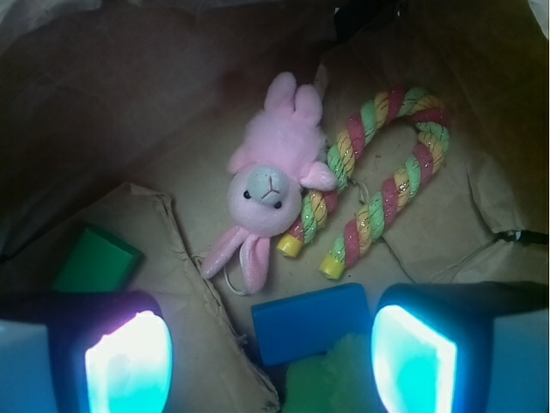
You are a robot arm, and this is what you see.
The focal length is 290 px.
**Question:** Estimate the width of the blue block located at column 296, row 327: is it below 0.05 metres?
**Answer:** yes

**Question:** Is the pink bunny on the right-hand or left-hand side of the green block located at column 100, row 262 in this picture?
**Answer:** right

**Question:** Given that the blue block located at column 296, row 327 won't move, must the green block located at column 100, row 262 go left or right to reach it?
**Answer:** right

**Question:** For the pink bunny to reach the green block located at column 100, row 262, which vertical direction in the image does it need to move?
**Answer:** down

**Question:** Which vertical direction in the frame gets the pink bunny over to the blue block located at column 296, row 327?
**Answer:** down

